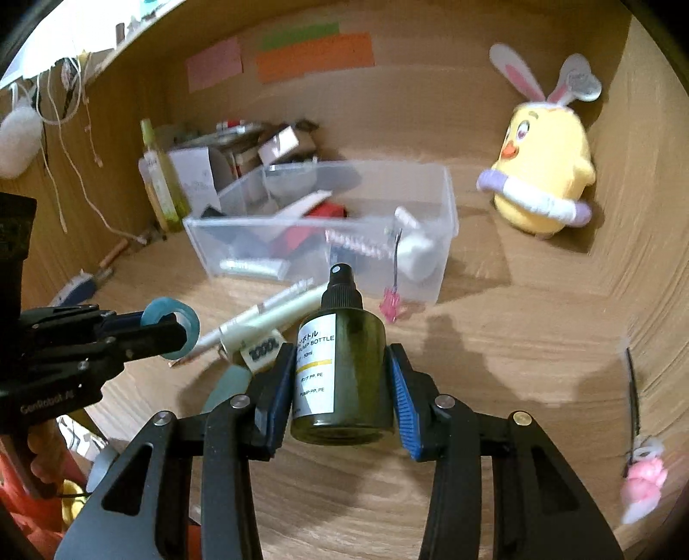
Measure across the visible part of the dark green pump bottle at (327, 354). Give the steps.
True size ≈ 3.5 cm
Opposite edges: (297, 354), (384, 354)
Size in pixels = 384 - 297 = 87 px
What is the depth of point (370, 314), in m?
0.11
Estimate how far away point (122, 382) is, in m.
0.18
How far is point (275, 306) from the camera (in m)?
0.21
